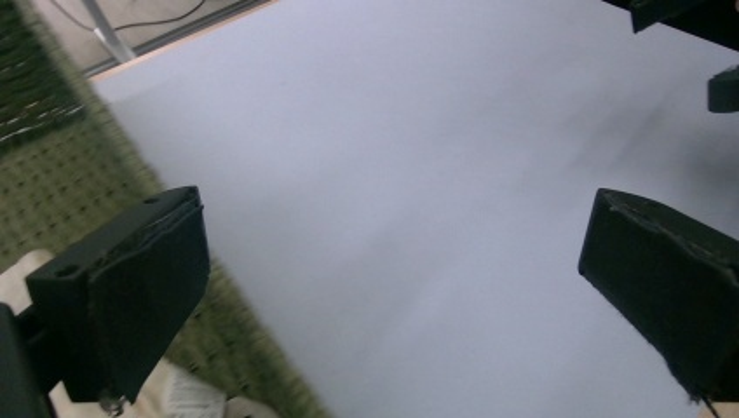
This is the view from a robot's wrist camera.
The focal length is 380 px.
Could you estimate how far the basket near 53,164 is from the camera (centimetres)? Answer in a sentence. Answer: The depth of the basket near 53,164 is 29.4 cm.
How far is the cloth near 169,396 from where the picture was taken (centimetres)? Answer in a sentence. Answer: Looking through the camera, the cloth near 169,396 is about 18.3 cm away.
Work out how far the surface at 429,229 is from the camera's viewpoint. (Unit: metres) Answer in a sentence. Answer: The estimated depth of the surface at 429,229 from the camera is 0.263 m.
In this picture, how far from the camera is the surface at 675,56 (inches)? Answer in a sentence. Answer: The camera sees the surface at 675,56 at a depth of 14.6 in.
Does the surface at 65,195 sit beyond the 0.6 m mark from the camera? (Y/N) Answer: N
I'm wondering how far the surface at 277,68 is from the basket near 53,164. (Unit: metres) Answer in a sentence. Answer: The actual distance between the basket near 53,164 and the surface at 277,68 is close to 0.202 m.
